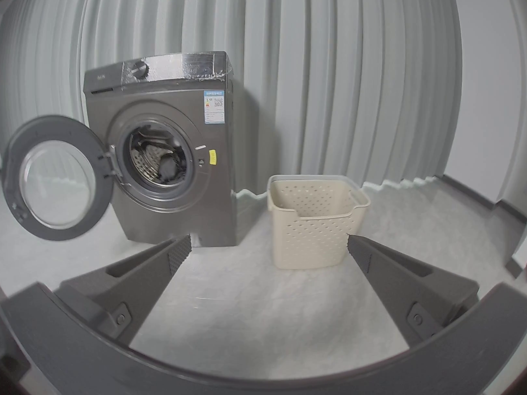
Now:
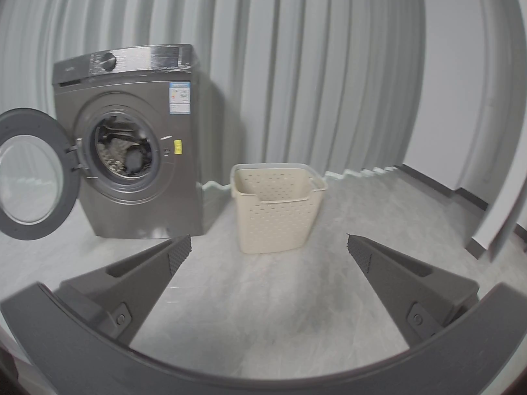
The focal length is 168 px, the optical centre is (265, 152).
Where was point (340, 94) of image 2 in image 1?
[379, 98]
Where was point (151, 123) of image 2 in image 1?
[185, 132]
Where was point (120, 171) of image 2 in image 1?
[154, 178]
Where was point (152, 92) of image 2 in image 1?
[186, 100]
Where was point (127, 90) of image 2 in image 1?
[161, 99]
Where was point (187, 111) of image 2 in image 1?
[222, 120]
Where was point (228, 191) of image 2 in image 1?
[263, 201]
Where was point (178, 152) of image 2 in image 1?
[212, 162]
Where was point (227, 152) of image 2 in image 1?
[262, 161]
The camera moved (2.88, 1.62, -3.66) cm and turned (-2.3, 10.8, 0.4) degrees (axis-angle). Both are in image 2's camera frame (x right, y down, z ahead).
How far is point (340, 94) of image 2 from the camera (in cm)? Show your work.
Same point in image 1: (379, 98)
Lens distortion: too large to triangulate
Estimated depth ≈ 120.4 cm
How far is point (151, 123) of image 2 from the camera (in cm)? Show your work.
Same point in image 1: (185, 132)
Lens distortion: too large to triangulate
Estimated depth ≈ 52.9 cm
